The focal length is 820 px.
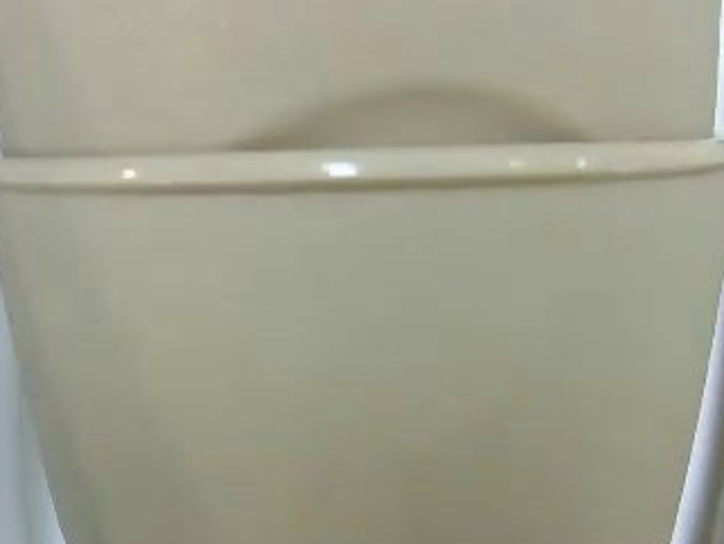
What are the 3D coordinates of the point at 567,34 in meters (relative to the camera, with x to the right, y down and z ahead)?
(0.014, -0.017, 0.055)

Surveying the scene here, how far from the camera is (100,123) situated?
56 millimetres

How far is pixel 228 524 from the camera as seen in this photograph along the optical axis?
6.2 centimetres

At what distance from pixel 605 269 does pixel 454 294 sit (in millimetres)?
12

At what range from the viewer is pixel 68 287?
0.193ft

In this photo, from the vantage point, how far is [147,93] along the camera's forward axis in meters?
0.054

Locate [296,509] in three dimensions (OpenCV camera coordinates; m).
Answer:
(-0.005, 0.018, 0.061)

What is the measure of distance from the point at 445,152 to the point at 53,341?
0.034 m

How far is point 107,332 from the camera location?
0.058 meters

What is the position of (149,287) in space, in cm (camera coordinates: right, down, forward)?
(-1.5, 0.1, 5.6)

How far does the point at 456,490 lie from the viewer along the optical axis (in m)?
0.061

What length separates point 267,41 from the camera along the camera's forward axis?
5.2 centimetres

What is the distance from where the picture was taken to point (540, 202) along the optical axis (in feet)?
0.181

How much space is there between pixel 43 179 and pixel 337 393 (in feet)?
0.087

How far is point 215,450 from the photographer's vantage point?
0.060 m

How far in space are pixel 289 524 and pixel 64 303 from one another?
0.024 metres

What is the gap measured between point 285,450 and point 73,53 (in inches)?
1.29
